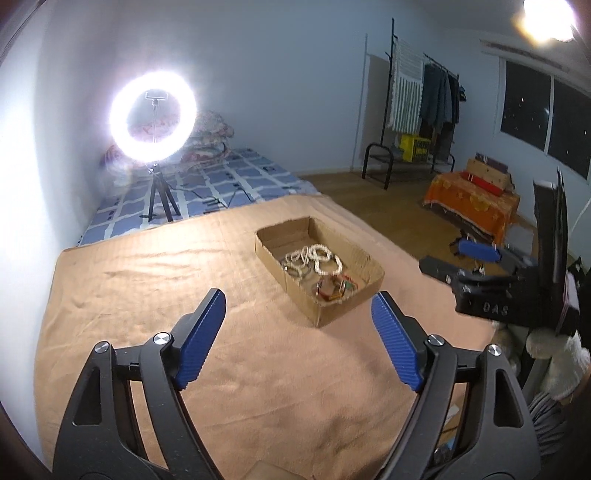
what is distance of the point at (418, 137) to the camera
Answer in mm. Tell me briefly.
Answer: Roughly 1989 millimeters.
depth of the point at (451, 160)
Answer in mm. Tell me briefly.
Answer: Around 2556 millimeters.
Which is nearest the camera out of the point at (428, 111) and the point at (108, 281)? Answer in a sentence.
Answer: The point at (108, 281) is the nearer one.
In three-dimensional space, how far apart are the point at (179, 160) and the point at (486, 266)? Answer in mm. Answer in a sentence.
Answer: That's roughly 1918 millimeters.
